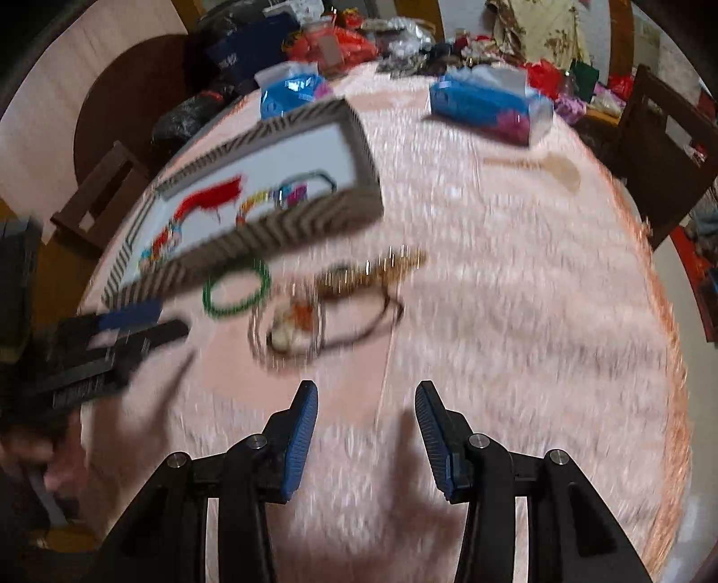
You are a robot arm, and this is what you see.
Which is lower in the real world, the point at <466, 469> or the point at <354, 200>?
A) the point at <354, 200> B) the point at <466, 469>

A

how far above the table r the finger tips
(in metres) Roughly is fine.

0.02 m

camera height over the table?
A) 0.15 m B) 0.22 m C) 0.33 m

A

